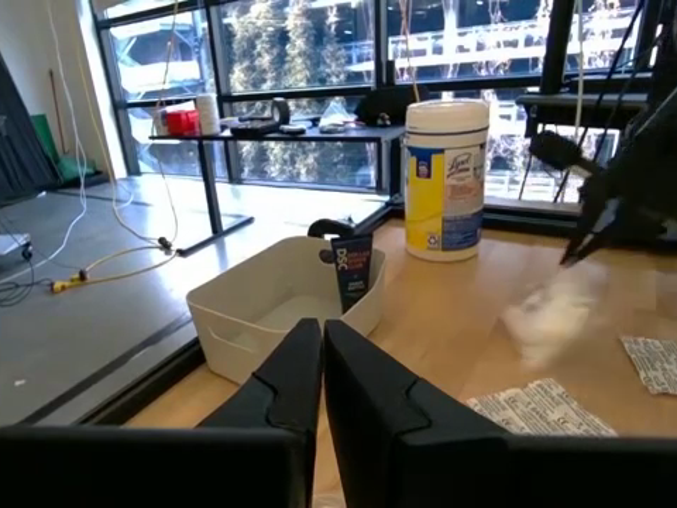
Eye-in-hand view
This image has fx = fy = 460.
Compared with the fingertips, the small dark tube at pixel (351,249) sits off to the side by 2.7 inches right.
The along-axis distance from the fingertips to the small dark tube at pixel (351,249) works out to 14.4 inches.
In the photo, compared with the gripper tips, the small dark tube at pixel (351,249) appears higher.
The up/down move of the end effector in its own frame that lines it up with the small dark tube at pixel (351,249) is 4.0 inches down.
